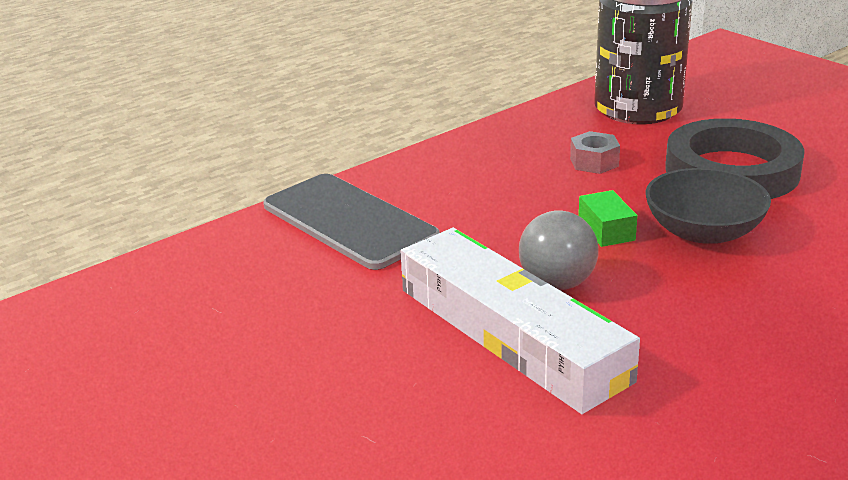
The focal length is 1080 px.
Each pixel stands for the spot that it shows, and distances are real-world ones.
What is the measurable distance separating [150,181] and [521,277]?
186.7 centimetres

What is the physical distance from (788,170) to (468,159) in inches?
10.70

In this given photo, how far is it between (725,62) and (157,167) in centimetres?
166.6

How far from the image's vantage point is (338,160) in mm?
2513

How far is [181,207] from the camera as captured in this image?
7.685 ft

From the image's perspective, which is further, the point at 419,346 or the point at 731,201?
the point at 731,201

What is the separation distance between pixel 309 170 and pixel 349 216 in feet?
5.336

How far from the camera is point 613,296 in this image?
2.519ft

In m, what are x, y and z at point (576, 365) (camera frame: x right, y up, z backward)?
(0.091, -0.075, -0.644)

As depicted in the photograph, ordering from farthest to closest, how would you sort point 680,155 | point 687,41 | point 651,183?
point 687,41 → point 680,155 → point 651,183

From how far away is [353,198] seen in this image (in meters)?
0.892

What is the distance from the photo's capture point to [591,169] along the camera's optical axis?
36.72 inches

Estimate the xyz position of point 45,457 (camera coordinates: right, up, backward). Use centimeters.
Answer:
(-22.5, -12.9, -64.3)

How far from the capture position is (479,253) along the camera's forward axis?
2.481 ft

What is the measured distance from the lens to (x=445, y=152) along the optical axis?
3.214 feet

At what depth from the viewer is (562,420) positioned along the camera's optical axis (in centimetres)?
65.4

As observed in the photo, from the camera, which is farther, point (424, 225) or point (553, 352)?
point (424, 225)

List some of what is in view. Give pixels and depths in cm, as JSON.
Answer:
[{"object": "nut", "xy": [595, 152], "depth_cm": 92.3}]
